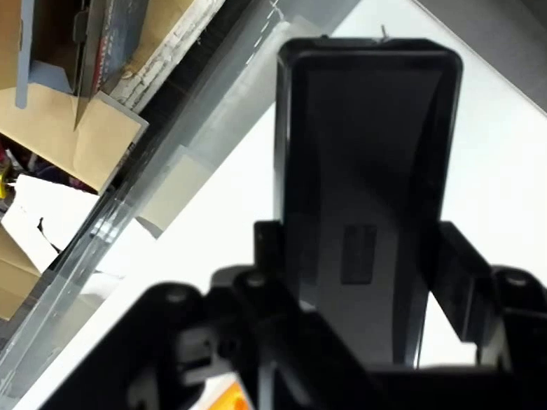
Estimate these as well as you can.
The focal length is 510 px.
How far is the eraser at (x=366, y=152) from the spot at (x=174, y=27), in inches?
The real-world distance between the eraser at (x=366, y=152) and the spot at (x=174, y=27) is approximately 44.6 inches.
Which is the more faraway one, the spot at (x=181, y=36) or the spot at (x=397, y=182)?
Of the spot at (x=181, y=36) and the spot at (x=397, y=182), the one with the larger depth is the spot at (x=181, y=36).
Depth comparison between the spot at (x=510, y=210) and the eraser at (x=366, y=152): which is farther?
Between the spot at (x=510, y=210) and the eraser at (x=366, y=152), the object deeper in the scene is the spot at (x=510, y=210).
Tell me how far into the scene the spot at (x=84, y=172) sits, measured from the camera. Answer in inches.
The estimated depth of the spot at (x=84, y=172) from the camera is 40.5 inches.
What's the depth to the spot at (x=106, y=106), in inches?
In this image, the depth of the spot at (x=106, y=106) is roughly 41.1 inches.
